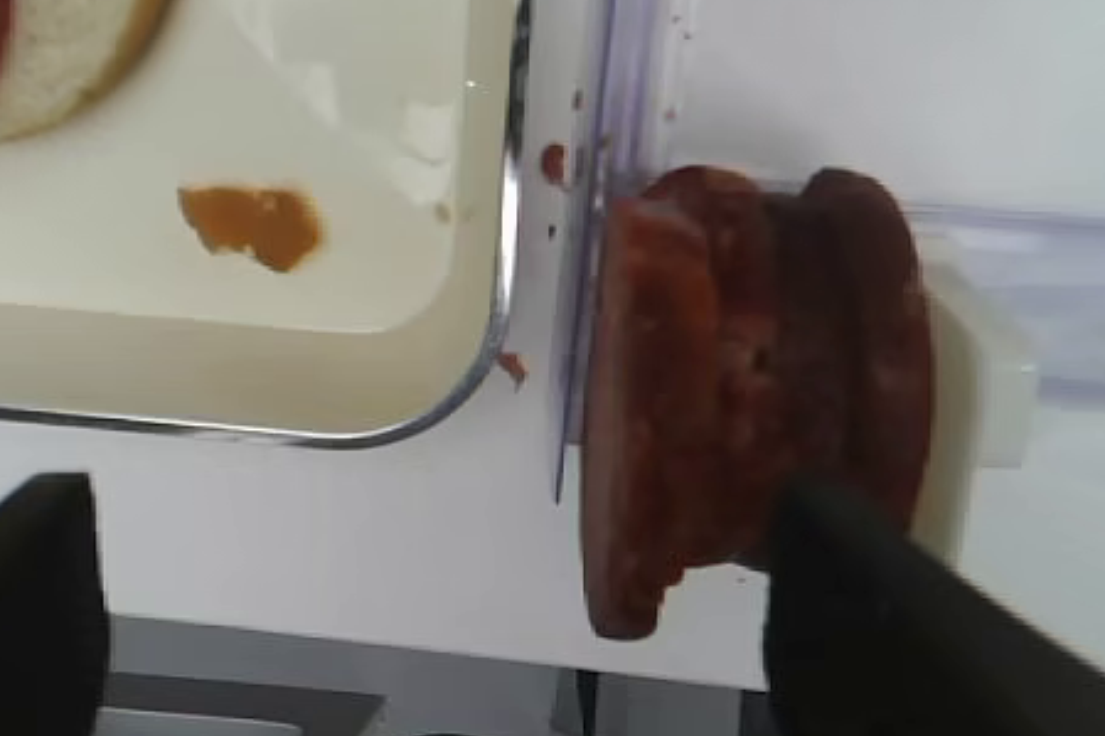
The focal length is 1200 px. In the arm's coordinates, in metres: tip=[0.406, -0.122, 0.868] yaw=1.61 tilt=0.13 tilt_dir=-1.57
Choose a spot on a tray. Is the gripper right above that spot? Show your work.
Tray: at (33, 276)
Where the gripper would land: (495, 265)
Gap right in the image: about -0.087 m
Gap up in the image: about -0.015 m
Image right, in the arm's axes = (cos(yaw), sin(yaw)) = (cos(1.61), sin(1.61)) = (-0.039, 0.999)
Image up, in the arm's axes = (-sin(yaw), cos(yaw)) = (-0.999, -0.039)
Move = gap right * image right + gap up * image up = -0.087 * (-0.039, 0.999) + (-0.015) * (-0.999, -0.039) = (0.018, -0.086) m
Target = tip + move = (0.406, -0.122) + (0.018, -0.086) = (0.424, -0.208) m
Length of the move = sqrt(0.018^2 + (-0.086)^2) = 0.088 m
Lined up (within 0.02 m)? 0.088 >= 0.02, so no
